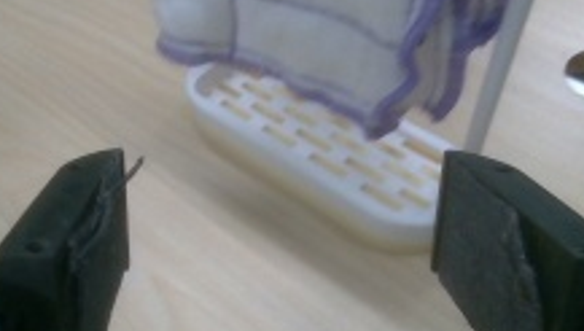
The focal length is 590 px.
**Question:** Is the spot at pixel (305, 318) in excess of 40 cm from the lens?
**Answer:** no

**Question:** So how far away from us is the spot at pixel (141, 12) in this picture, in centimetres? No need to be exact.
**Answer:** 41 cm

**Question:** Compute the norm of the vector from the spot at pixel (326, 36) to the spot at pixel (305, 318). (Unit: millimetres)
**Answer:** 125 mm

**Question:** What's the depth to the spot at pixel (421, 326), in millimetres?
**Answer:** 259 mm

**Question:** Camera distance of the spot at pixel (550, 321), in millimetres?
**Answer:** 76 mm

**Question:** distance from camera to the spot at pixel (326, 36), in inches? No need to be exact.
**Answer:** 8 in

